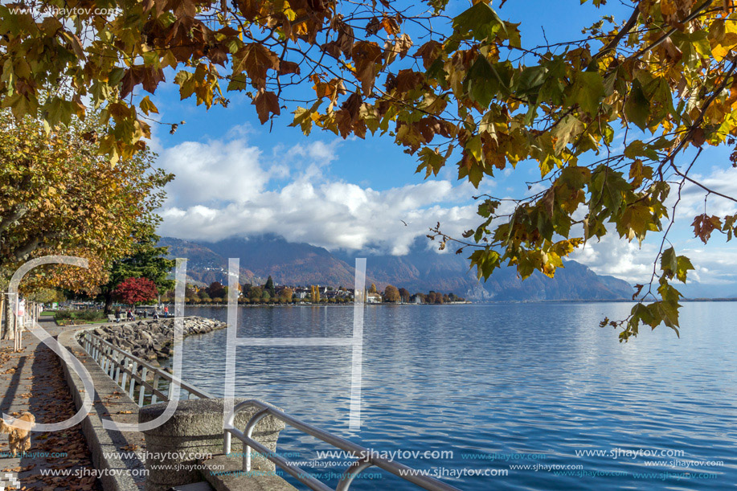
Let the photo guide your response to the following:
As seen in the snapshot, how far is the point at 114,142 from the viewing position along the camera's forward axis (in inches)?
132

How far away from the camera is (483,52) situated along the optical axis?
88.4 inches

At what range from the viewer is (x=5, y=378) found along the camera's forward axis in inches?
571

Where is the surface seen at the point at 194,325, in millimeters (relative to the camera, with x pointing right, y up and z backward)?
(-23230, -10755, -65375)

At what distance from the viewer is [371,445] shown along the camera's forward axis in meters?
14.6

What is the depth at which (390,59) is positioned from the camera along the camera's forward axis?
3.46m

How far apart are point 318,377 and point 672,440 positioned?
697 inches

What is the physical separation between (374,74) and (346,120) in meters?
0.36

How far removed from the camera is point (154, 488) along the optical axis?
15.3 ft

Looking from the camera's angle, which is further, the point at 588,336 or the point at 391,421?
the point at 588,336

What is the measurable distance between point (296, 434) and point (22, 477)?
33.8 feet

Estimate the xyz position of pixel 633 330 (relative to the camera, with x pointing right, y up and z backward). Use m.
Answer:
(1.59, -0.51, -2.92)

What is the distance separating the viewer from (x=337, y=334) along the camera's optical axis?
6881cm

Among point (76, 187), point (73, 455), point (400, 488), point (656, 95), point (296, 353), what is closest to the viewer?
point (656, 95)

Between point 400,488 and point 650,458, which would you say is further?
point 650,458

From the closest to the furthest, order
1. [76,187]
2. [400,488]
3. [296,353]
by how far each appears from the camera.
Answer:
1. [400,488]
2. [76,187]
3. [296,353]

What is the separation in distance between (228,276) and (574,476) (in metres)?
10.6

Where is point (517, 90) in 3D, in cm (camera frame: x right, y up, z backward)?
(70, 73, -231)

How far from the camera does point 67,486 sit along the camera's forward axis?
6.04 meters

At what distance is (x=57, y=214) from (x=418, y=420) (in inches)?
535

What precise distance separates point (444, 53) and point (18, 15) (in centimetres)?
261

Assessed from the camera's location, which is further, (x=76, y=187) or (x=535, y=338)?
(x=535, y=338)

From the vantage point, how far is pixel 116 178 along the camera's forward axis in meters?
15.1
